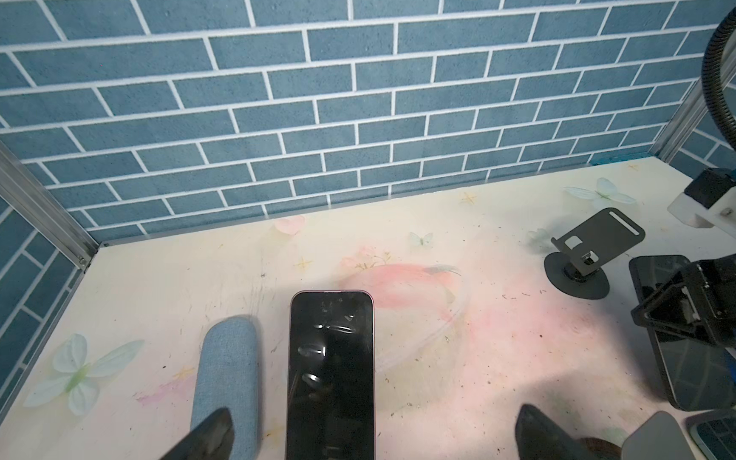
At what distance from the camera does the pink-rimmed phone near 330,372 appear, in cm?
The distance between the lens and the pink-rimmed phone near 330,372 is 22.6 cm.
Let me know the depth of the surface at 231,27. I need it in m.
Seen from the camera, the surface at 231,27 lies at a depth of 0.379 m.
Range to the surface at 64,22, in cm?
The z-distance from the camera to the surface at 64,22 is 34.6 cm.
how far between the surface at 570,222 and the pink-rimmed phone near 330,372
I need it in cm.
Going straight from the surface at 570,222 to the pink-rimmed phone near 330,372 covers 47.9 cm.
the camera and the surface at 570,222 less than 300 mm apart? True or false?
False.
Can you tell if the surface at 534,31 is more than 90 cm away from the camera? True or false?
False.
